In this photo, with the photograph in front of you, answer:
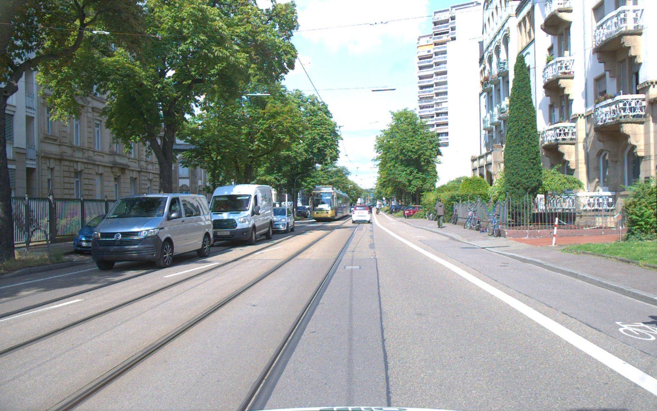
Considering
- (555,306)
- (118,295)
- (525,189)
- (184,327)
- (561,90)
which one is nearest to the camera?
(184,327)

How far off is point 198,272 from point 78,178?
98.2 feet

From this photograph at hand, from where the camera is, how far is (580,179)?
24914mm

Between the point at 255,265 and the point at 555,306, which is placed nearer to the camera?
the point at 555,306

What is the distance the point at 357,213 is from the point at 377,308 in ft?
126

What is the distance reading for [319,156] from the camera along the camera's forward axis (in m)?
71.5

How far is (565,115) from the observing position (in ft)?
104

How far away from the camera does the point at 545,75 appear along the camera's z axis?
106ft

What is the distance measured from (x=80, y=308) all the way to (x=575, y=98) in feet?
93.4

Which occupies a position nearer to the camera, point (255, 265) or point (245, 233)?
point (255, 265)

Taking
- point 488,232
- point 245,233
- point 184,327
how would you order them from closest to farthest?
point 184,327
point 245,233
point 488,232

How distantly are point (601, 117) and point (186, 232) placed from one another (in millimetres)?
18669

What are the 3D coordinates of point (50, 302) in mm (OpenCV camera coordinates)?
(-4813, 1621, 9395)

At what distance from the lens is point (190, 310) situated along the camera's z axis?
8254mm

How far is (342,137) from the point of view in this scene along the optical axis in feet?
259

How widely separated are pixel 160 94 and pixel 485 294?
775 inches

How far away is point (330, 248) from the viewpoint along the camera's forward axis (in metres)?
19.7

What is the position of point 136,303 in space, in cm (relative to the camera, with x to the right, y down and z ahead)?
(-322, 157, 902)

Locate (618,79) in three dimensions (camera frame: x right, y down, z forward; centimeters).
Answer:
(1294, -528, 2510)

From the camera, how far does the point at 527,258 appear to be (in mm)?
15214

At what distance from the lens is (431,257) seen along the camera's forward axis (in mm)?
15729

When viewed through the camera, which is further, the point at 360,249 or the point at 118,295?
the point at 360,249

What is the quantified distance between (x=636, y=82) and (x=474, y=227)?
31.9 feet
